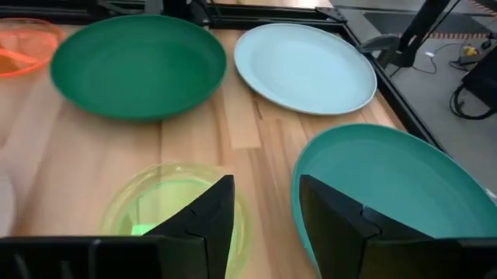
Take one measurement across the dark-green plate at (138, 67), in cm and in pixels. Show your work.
Actual span ≈ 23.9 cm
Opposite edges: (50, 67), (226, 67)
Span in the image = 226 - 50 = 176 px
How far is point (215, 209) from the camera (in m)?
0.072
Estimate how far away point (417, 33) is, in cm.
185.0
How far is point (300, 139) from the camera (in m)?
0.363
